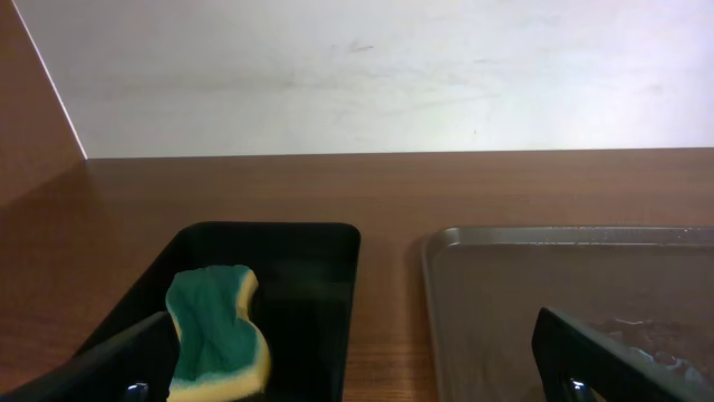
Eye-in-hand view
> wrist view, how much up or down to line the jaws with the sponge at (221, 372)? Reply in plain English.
A correction of 13.5 centimetres down.
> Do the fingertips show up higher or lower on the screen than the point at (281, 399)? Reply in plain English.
In the shot, the fingertips appear higher than the point at (281, 399).
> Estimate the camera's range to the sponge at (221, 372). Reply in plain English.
Approximately 23.9 centimetres.
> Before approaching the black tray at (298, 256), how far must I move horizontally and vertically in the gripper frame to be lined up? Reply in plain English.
Move 6.2 centimetres left and 14.7 centimetres down.
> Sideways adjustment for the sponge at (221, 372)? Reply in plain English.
Roughly 9.0 centimetres left for the sponge at (221, 372).
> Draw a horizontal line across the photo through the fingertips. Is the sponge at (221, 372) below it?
Yes.
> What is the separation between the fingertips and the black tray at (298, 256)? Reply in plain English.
Approximately 29.3 centimetres.
